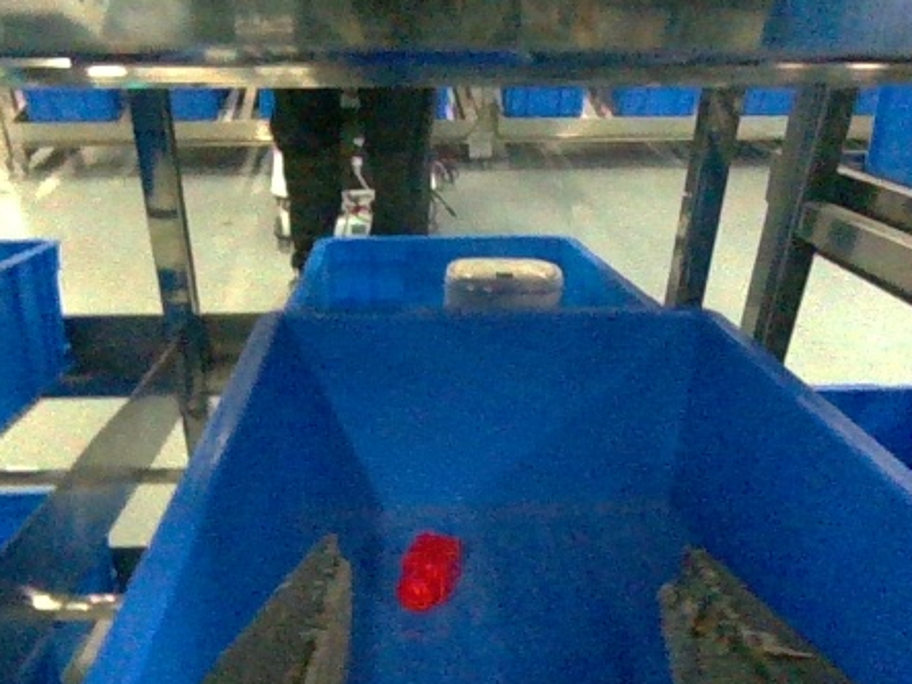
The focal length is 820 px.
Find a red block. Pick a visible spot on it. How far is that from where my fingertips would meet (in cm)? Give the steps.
Where the fingertips would meet: pixel (491, 568), depth ≈ 10.1 cm
Red block: pixel (425, 571), depth ≈ 57.2 cm
Forward = object depth − fingertip depth = 57.2 − 10.1 = 47.1 cm
Right of the fingertips ≈ -0.5 cm
Down from the fingertips ≈ 10.9 cm
Straight-line distance = √(forward² + right² + down²) = √(47.1² + (-0.5)² + 10.9²) = 48.3 cm
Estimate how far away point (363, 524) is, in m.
0.672
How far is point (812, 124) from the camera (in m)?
0.923
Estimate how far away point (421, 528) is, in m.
0.666
